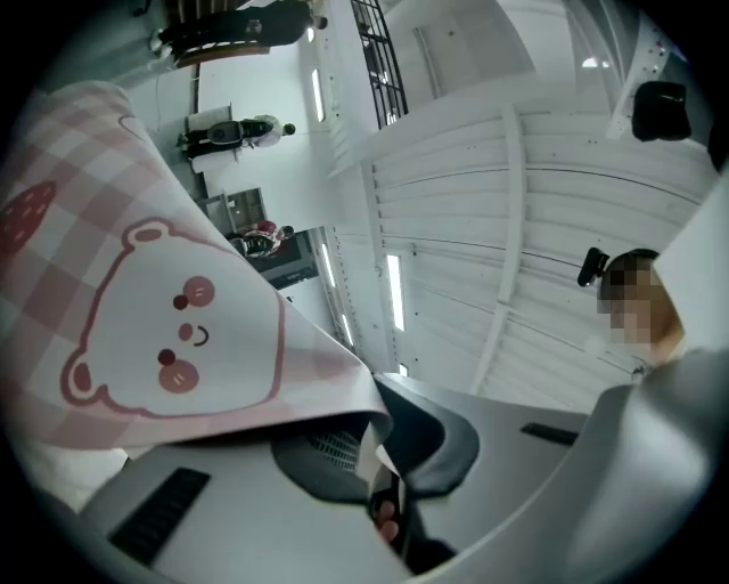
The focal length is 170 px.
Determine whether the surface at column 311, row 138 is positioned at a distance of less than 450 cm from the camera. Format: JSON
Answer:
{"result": true}
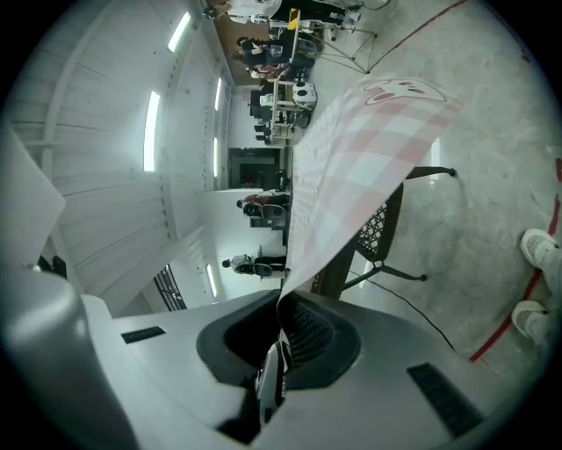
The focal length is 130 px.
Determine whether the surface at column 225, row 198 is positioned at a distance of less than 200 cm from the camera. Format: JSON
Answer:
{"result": false}
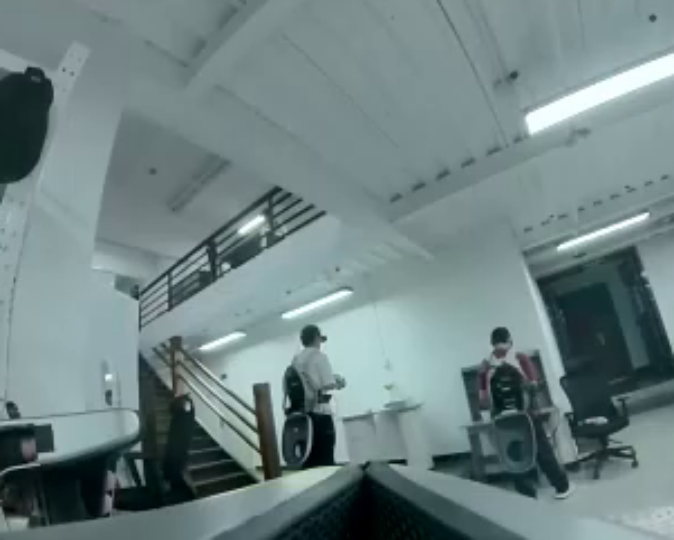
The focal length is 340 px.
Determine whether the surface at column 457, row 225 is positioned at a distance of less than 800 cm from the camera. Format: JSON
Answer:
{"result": true}
